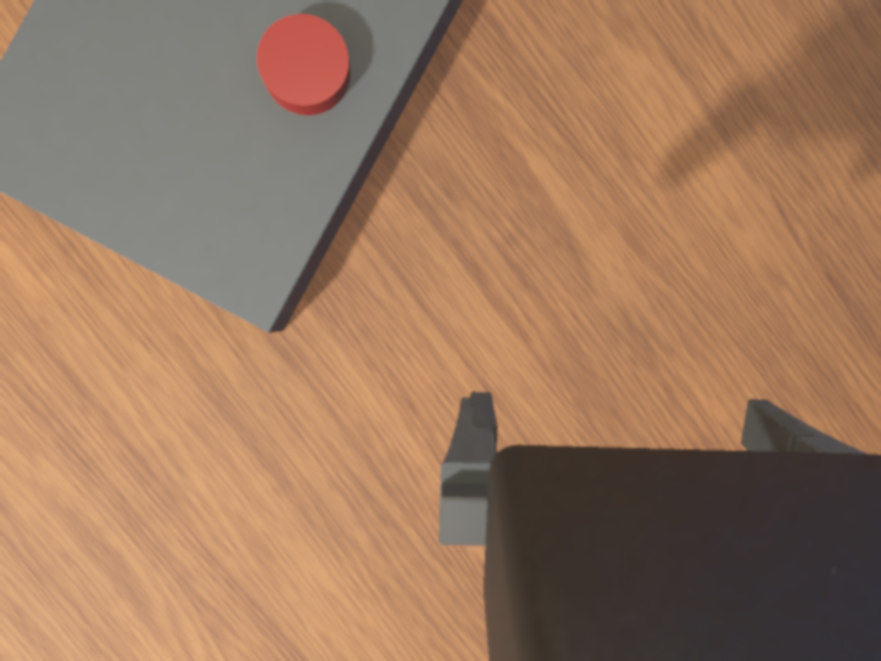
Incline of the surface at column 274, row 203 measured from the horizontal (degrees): 0 deg
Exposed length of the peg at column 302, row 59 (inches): 0.4 inches
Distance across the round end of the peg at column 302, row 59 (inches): 1.3 inches
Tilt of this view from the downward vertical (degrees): 5 deg
